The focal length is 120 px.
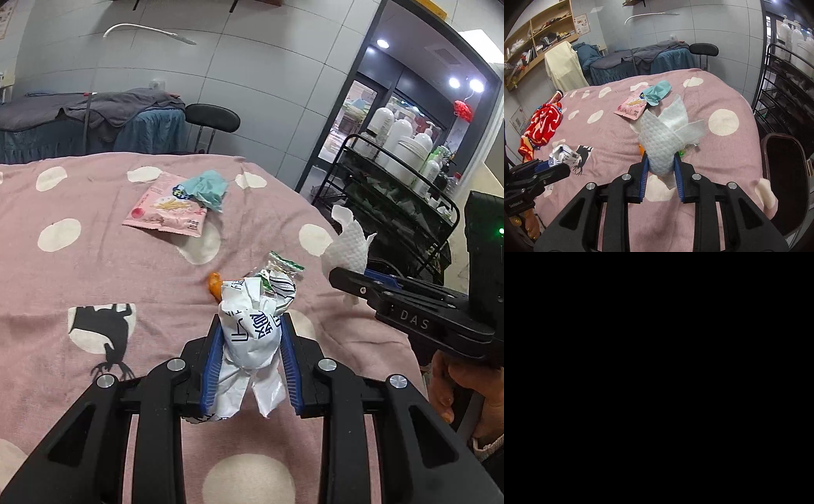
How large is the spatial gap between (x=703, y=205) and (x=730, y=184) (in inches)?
1.12

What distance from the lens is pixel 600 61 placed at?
1.540 m

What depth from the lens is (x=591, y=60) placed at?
1706 mm

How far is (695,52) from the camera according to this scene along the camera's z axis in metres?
1.017

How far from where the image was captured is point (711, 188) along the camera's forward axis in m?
0.064

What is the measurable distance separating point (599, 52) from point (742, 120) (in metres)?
2.959

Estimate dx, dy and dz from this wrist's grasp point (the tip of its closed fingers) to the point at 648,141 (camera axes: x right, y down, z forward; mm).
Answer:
(-12, -21, -23)

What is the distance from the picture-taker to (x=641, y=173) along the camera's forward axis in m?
0.084

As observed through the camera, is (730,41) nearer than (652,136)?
No

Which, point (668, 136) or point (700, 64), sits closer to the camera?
point (668, 136)

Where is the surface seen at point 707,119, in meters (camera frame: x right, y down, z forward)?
(0.098, -0.011, 0.239)

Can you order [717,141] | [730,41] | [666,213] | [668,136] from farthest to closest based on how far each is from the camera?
[730,41], [717,141], [666,213], [668,136]

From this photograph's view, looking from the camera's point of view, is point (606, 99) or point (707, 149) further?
point (606, 99)

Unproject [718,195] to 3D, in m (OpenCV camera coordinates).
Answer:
(0.037, 0.044, 0.060)

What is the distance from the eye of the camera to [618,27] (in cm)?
157.7

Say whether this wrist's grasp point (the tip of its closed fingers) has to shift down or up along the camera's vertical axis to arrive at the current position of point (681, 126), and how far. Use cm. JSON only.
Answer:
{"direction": "up", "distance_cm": 3.5}

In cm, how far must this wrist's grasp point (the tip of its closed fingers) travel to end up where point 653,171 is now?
2.4

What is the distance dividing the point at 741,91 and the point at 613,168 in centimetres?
133.8

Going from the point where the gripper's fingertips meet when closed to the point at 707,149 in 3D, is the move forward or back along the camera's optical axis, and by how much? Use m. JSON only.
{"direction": "forward", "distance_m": 0.077}

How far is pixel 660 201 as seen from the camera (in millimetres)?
153

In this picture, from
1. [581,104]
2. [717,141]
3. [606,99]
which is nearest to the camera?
[717,141]

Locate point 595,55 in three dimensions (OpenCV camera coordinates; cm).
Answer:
(-136.3, -145.9, 189.5)

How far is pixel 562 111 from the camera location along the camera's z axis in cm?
53.7

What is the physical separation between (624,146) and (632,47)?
208.8 centimetres

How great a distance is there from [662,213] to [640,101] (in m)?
0.269

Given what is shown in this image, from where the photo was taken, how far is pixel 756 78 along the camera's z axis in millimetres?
815

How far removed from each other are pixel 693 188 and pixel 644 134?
6.3 centimetres
